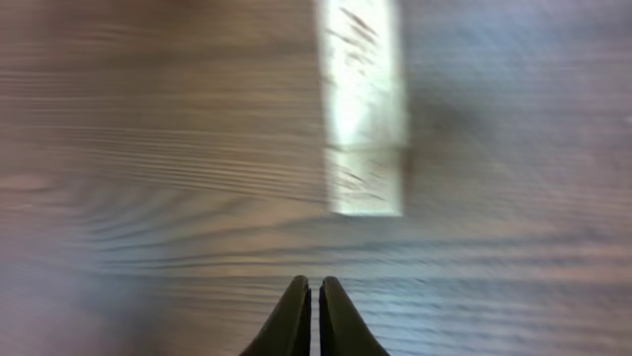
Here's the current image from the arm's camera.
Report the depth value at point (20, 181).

The z-distance from the camera to point (20, 181) is 27.7 cm.

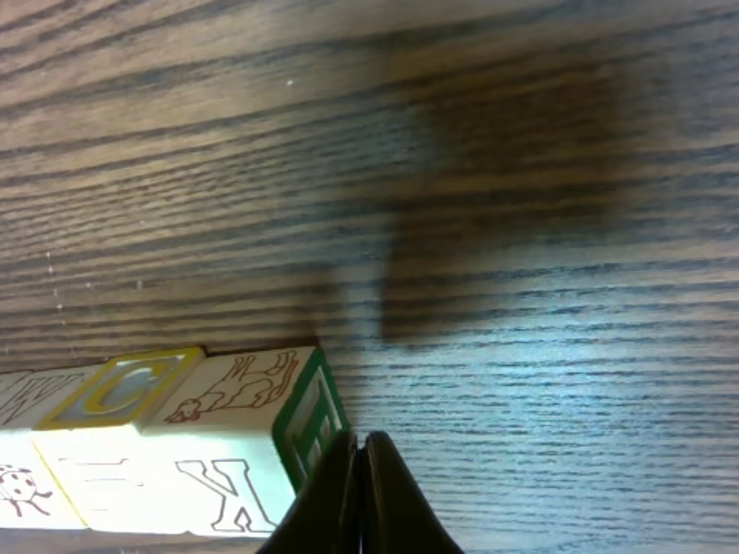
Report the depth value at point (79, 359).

The z-distance from the camera to point (79, 359) is 13.5 cm.

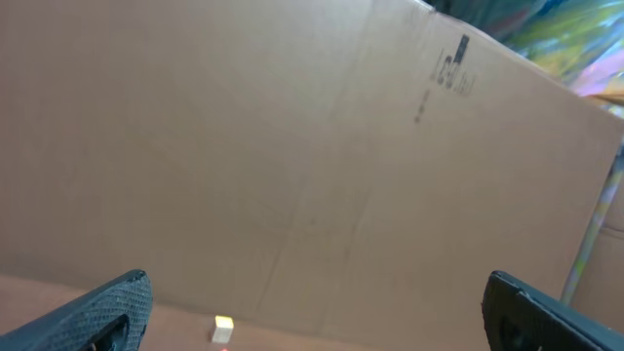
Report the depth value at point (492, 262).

The z-distance from the camera to point (492, 262) is 80.8 cm.

